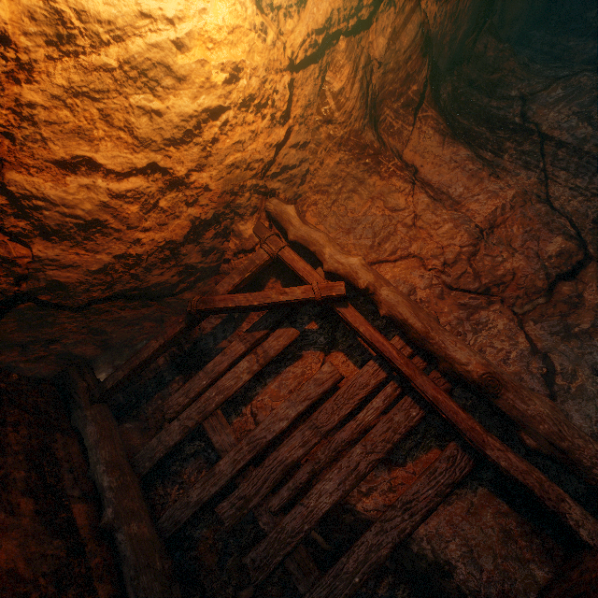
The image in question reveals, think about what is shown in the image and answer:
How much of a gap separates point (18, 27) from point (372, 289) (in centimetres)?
330

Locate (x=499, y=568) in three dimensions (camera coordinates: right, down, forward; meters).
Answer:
(1.50, 2.02, 2.24)

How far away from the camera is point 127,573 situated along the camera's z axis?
2613 mm

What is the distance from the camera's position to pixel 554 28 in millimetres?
5488

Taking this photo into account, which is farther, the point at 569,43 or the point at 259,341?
the point at 569,43

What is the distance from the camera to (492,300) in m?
3.79

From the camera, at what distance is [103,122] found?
2.46 meters

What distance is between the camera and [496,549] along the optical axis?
2.32 m

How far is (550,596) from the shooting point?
200 centimetres

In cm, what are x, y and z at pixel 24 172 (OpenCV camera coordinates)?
(-219, -101, 238)

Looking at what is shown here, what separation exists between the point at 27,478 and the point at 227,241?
328 centimetres

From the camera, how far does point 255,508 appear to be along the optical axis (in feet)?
9.55

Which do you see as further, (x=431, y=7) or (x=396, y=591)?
(x=431, y=7)

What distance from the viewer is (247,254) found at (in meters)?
4.14

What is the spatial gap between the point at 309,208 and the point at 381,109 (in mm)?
1699

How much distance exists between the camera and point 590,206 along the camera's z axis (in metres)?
4.06

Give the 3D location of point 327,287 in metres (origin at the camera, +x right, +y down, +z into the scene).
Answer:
(0.31, -0.13, 3.30)

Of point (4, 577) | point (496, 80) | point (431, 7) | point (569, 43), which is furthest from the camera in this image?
point (569, 43)

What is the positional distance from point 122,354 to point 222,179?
2.83 m

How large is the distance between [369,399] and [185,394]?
7.01 ft

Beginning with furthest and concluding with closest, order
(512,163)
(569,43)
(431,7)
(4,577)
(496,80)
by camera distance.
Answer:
(569,43) > (496,80) > (512,163) > (431,7) > (4,577)

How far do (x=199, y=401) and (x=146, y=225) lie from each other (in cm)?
205

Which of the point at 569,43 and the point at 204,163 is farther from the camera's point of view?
the point at 569,43
